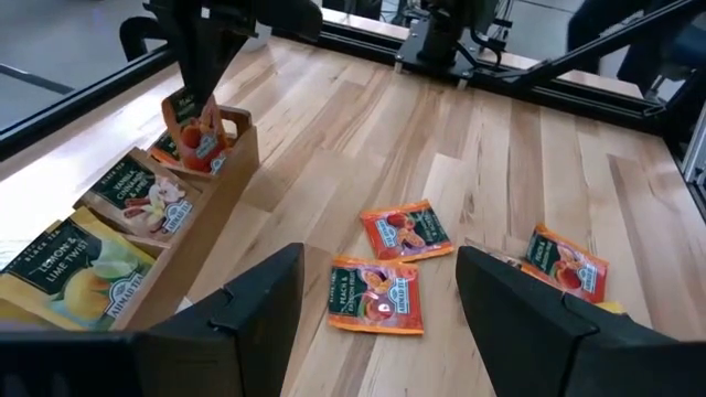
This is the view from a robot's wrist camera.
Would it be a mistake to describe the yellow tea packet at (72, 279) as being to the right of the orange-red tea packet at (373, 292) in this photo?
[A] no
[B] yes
B
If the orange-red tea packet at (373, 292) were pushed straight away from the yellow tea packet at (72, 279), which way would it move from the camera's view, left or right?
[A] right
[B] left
A
